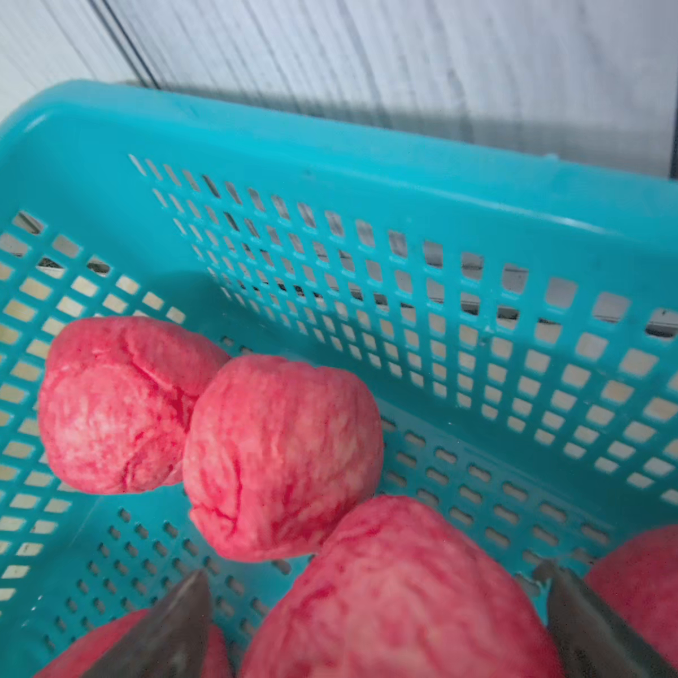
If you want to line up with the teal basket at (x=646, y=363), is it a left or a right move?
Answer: right
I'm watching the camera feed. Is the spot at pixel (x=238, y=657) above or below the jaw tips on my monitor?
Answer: below
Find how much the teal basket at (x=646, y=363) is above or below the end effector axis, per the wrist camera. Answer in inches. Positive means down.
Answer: -1.6
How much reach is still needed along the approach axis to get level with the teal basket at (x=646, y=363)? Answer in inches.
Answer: 1.1
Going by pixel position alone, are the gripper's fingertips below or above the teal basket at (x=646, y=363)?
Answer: below
